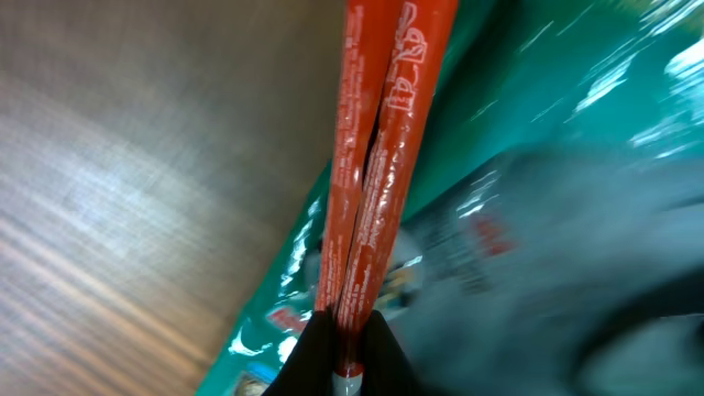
> From the camera, how far is pixel x=268, y=34?
[A] 10cm
[B] 5cm
[A] 10cm
> farther from camera: pixel x=187, y=45 or pixel x=34, y=337?
[A] pixel x=34, y=337
[B] pixel x=187, y=45
[A] pixel x=34, y=337
> How far is pixel x=353, y=333 from me, looking through this camera?
[A] 16cm
[B] 30cm
[C] 8cm
[D] 4cm
[C] 8cm
> Find the distance between pixel x=310, y=255 and the camera.
[A] 17cm
[B] 11cm
[C] 28cm
[D] 47cm
[B] 11cm
> Estimate depth: pixel x=322, y=163.
[A] 10cm
[B] 22cm
[A] 10cm
> Could you check if pixel x=89, y=76 is closer to the camera than 4.4cm?
[A] Yes
[B] No
[B] No
> For the log: distance between pixel x=34, y=337 and pixel x=322, y=163?
[A] 13cm
[B] 56cm
[C] 21cm
[D] 34cm
[A] 13cm
